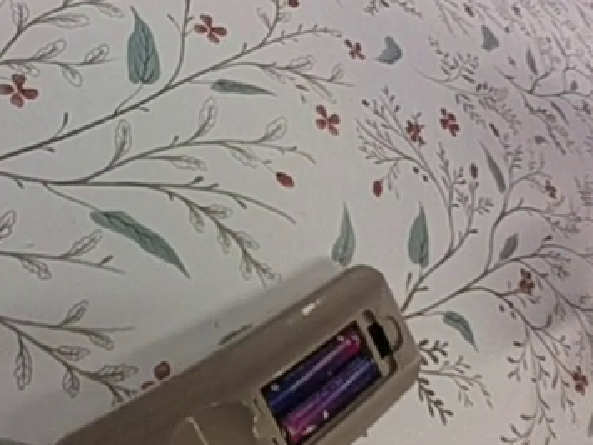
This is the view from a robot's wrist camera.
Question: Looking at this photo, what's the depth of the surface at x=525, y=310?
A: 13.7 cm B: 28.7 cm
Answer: B: 28.7 cm

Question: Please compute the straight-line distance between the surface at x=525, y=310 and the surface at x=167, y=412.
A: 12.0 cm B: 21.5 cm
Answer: B: 21.5 cm

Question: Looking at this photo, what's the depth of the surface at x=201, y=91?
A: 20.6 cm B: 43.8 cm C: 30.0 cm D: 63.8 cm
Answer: A: 20.6 cm

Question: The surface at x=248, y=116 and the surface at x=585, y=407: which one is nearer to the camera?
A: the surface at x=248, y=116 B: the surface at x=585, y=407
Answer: A: the surface at x=248, y=116

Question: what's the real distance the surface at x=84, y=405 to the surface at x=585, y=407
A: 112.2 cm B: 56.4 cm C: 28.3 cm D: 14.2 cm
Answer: C: 28.3 cm

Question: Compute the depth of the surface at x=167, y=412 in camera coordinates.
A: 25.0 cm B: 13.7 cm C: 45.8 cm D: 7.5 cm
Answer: B: 13.7 cm

